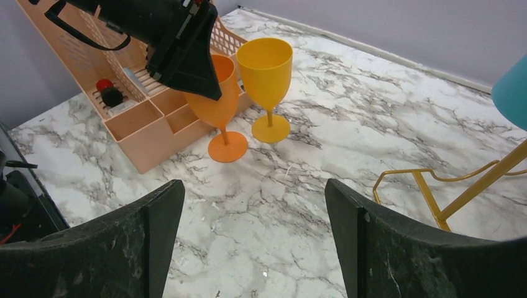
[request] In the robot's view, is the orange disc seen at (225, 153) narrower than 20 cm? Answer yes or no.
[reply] Yes
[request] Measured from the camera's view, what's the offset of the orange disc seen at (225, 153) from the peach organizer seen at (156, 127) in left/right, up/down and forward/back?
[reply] 10.6 cm to the right, 4.3 cm down, 5.4 cm forward
